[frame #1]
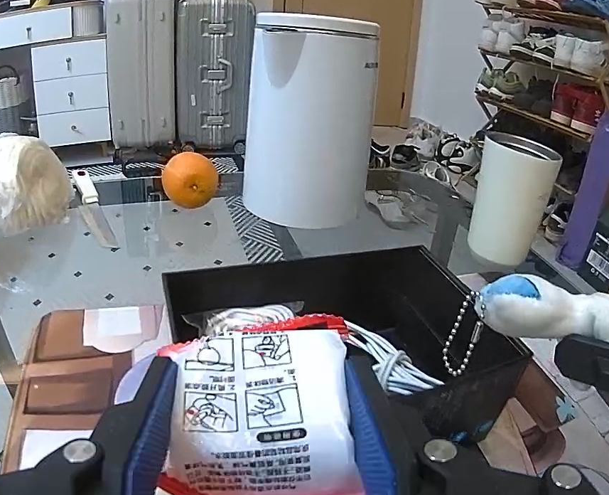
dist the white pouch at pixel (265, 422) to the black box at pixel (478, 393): 0.14 m
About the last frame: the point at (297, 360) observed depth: 0.12 m
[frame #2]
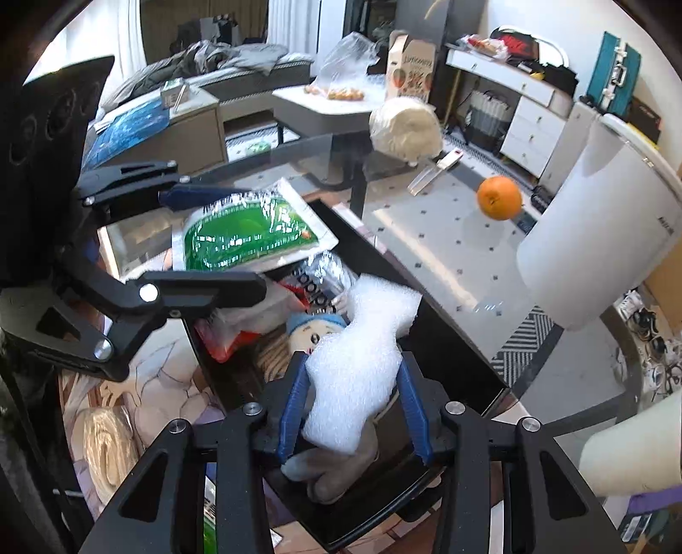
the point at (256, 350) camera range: 0.15 m
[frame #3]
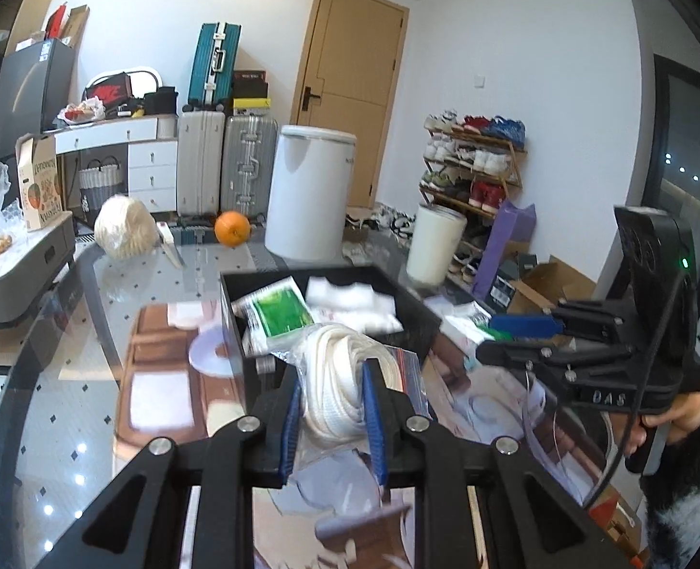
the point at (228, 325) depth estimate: 0.22 m
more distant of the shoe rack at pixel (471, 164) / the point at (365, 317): the shoe rack at pixel (471, 164)
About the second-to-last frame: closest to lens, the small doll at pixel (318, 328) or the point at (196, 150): the small doll at pixel (318, 328)
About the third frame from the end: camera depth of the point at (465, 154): 1.95 m
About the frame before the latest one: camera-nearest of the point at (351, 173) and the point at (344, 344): the point at (344, 344)
